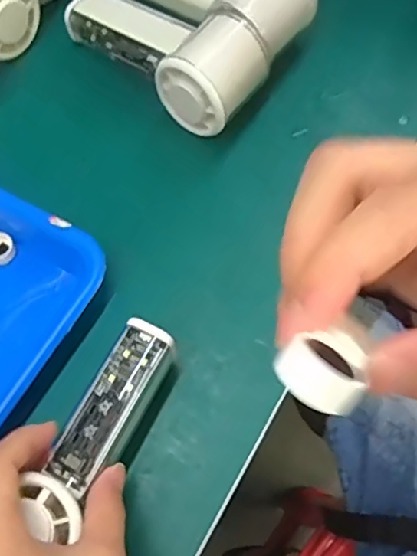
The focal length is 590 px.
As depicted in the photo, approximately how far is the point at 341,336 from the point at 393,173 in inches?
1.89

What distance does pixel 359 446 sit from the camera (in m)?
0.548

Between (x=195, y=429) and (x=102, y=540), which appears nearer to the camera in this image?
(x=102, y=540)

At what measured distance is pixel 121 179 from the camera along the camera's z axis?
16.65 inches

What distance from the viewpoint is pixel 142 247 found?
40.5 centimetres

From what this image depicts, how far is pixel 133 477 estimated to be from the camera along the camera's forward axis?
1.064 feet

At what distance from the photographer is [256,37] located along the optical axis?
0.407m

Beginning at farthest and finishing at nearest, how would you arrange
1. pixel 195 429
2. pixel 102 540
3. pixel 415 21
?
pixel 415 21
pixel 195 429
pixel 102 540

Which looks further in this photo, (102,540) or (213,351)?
(213,351)

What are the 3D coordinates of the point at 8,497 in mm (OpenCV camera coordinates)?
(-88, 96, 243)

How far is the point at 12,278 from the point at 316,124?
237mm

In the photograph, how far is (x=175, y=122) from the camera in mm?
431

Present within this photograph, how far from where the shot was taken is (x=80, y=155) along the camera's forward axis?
436 mm

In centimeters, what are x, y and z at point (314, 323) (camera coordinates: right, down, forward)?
(2.7, 1.2, 15.0)

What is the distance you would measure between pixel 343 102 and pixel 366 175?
0.299 meters

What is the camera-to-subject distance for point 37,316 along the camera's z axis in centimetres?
37.6

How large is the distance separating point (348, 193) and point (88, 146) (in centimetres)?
30.4

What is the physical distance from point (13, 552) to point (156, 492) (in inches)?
4.22

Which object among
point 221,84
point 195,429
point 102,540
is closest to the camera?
point 102,540

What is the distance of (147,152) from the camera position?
427 mm

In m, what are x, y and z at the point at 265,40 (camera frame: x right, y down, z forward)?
(0.036, -0.152, 0.409)

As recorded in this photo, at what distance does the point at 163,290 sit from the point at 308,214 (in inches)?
9.23

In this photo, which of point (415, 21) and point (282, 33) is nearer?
point (282, 33)
